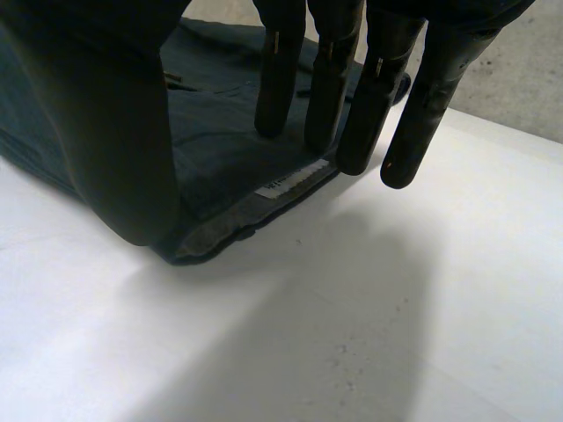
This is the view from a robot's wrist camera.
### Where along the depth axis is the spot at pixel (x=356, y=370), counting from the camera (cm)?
around 10.6 centimeters

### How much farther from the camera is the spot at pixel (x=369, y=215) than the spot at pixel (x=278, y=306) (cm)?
around 6.5 centimeters

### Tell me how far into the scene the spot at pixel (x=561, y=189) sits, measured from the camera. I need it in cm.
around 30.3 centimeters

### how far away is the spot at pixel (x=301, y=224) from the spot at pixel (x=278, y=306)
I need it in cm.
around 5.2 centimeters

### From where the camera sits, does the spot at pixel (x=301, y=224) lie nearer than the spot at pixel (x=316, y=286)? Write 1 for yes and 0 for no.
0

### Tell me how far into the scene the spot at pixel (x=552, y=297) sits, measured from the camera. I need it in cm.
around 16.1 centimeters

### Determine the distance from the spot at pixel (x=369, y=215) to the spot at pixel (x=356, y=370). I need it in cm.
around 9.7 centimeters

